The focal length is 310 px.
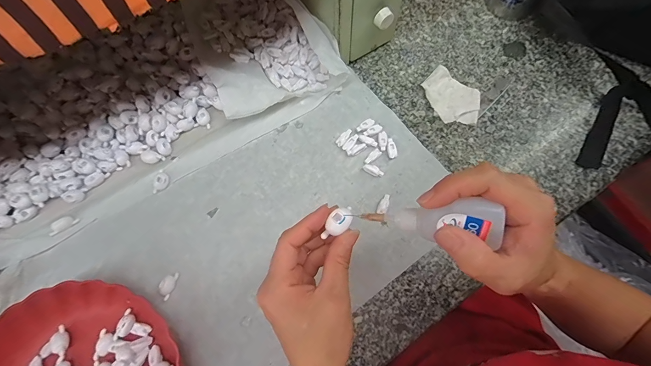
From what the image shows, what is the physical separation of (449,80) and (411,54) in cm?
7.7

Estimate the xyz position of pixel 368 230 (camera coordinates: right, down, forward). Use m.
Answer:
(0.057, 0.064, 0.413)

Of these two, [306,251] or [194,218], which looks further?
[194,218]

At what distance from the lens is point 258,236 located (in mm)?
414

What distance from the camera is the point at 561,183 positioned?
1.399 ft

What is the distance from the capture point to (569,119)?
1.505 ft

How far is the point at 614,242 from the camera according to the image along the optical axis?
89.6 cm

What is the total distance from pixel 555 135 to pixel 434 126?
171 mm

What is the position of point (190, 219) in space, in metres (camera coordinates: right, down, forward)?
(-0.183, 0.050, 0.424)

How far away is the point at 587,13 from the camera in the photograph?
0.44 m

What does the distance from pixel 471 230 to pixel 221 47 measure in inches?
17.11

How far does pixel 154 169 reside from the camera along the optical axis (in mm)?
441

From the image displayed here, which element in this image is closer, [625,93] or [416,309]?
[416,309]

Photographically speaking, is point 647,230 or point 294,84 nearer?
point 294,84

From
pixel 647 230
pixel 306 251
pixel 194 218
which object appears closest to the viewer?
pixel 306 251

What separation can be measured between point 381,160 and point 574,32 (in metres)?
0.35

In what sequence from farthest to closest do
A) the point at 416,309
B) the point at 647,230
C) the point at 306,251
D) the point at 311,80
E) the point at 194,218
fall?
the point at 647,230
the point at 311,80
the point at 194,218
the point at 416,309
the point at 306,251

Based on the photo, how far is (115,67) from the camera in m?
0.46

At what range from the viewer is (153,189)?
17.02 inches

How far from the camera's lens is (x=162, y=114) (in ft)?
1.41

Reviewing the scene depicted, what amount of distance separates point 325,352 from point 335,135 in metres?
0.31

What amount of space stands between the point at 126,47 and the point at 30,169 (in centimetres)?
21.4

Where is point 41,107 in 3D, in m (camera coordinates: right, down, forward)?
(-0.390, -0.104, 0.427)
